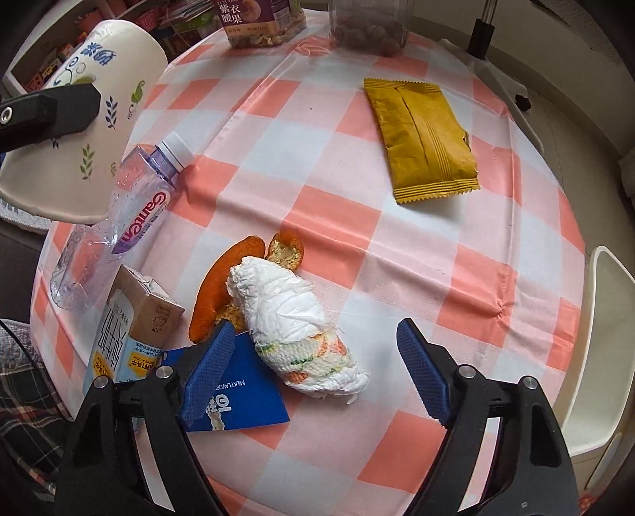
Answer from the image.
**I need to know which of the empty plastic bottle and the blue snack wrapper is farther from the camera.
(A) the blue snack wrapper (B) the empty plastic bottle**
B

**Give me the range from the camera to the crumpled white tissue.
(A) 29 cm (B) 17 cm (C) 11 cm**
C

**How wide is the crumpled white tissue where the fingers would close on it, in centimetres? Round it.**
4 cm

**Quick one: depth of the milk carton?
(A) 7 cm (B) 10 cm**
B

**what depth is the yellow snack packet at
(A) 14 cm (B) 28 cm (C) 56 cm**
A

